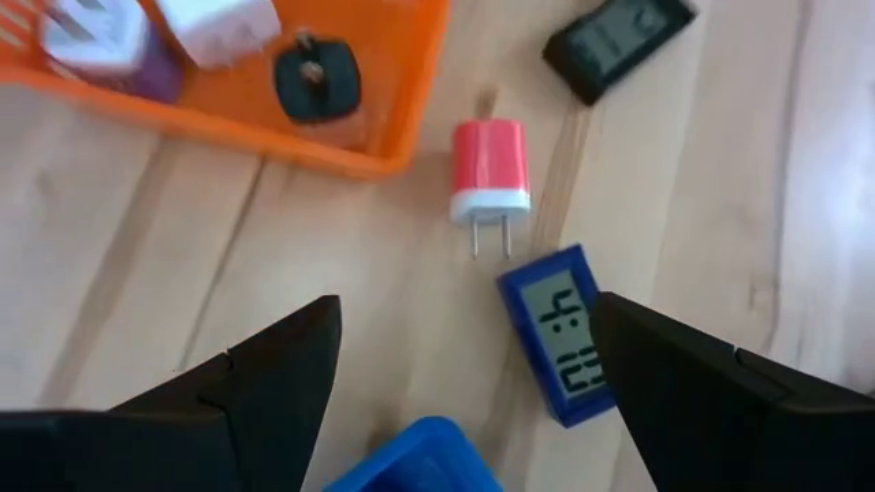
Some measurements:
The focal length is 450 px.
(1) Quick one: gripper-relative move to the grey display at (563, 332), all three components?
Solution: 4.2 cm to the right / 4.3 cm down / 6.1 cm forward
